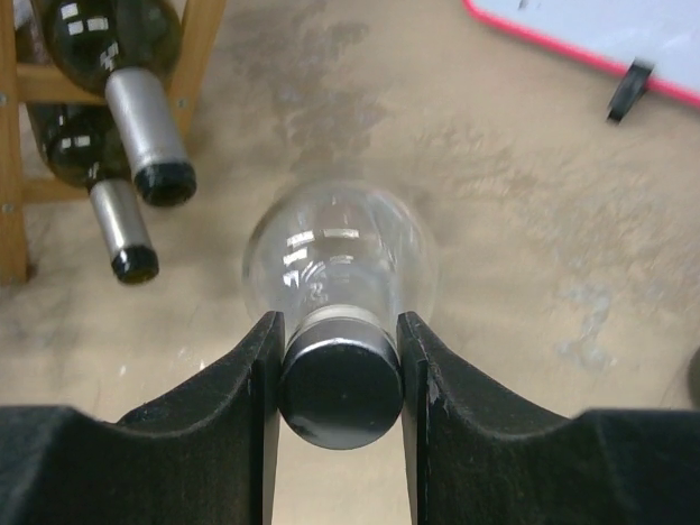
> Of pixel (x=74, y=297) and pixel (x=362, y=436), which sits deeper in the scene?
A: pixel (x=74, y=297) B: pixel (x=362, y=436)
A
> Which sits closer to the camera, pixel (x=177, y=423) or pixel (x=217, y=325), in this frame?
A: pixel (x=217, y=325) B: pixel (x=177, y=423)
B
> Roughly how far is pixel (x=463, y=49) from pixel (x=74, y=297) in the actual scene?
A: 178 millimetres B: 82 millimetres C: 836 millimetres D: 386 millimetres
D
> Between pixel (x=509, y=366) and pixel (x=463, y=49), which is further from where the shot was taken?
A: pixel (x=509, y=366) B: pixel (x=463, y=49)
B
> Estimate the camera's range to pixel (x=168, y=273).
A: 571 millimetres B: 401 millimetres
B
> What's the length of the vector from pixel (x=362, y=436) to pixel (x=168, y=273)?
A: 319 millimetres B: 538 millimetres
A
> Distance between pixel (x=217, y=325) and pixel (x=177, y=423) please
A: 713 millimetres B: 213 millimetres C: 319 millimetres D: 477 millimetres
C
